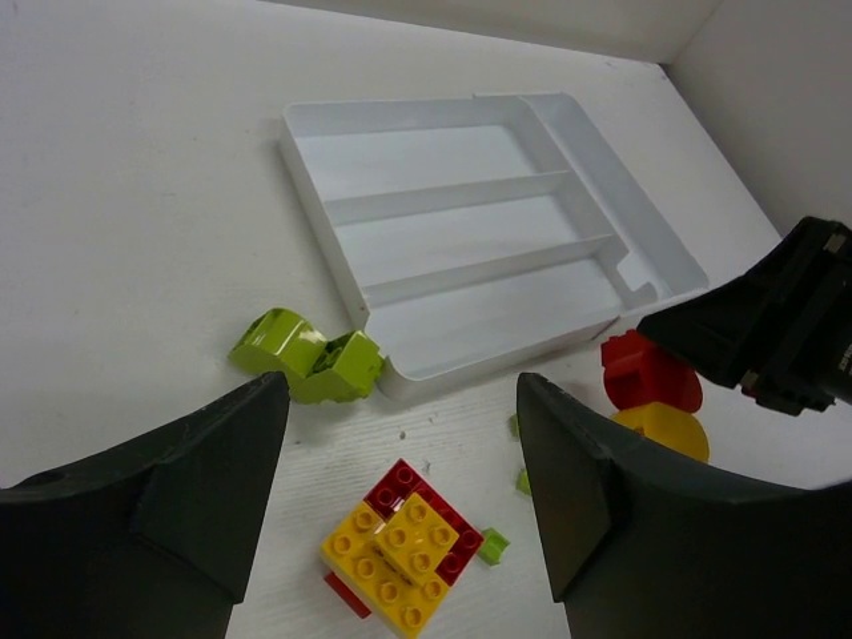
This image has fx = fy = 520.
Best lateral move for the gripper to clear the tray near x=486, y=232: left.
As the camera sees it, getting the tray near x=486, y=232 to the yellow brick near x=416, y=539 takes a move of 2.3 inches left, 7.5 inches down and 8.8 inches back.
